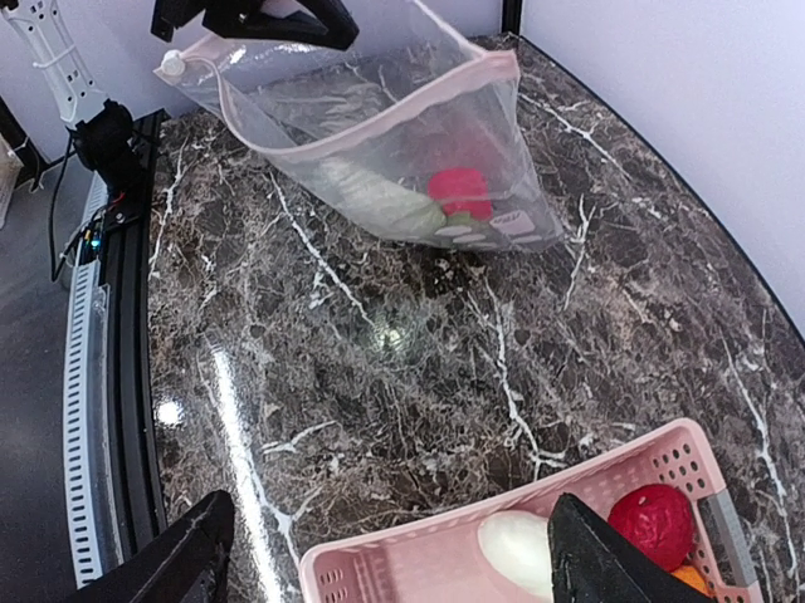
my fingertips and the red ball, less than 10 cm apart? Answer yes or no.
no

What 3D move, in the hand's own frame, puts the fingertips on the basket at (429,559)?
right by 2.9 cm, down by 22.1 cm, forward by 11.8 cm

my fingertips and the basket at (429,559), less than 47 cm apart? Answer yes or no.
yes

